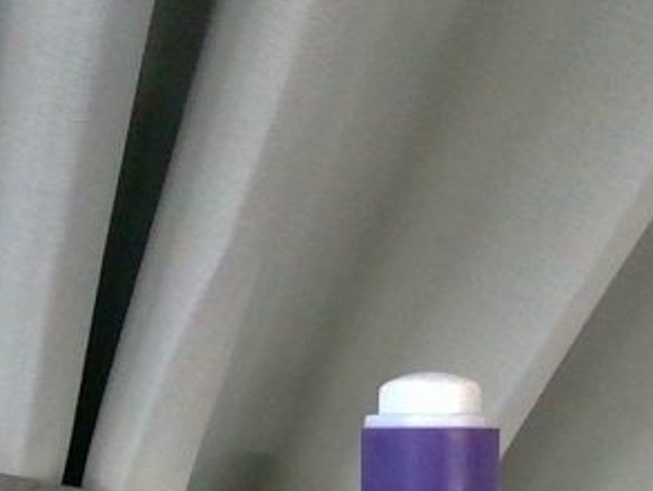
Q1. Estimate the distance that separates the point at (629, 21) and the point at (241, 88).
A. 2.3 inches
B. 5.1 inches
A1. B

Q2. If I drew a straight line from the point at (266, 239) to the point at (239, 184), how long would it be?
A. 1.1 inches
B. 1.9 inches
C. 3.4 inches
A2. A

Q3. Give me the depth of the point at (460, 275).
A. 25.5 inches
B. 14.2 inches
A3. B

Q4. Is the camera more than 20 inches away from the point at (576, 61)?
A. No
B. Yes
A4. A

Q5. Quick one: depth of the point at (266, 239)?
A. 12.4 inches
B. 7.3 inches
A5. A

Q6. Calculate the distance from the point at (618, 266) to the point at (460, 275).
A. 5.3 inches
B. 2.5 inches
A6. B

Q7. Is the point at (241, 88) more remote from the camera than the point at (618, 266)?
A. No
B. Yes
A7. A

